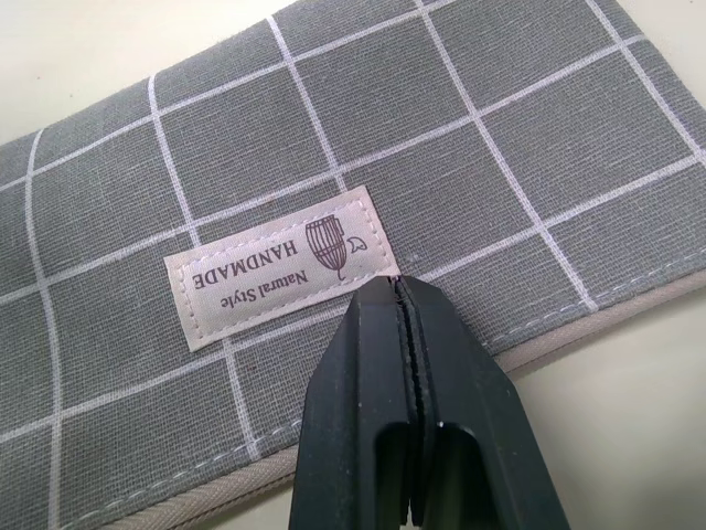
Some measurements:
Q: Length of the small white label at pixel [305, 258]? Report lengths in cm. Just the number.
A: 5.4
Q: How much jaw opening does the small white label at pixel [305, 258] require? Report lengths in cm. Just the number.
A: 2.4
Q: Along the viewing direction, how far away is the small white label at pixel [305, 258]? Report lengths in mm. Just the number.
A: 107
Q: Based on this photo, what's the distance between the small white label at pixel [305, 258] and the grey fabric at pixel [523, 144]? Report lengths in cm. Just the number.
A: 6.1
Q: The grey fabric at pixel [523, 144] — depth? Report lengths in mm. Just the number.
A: 106
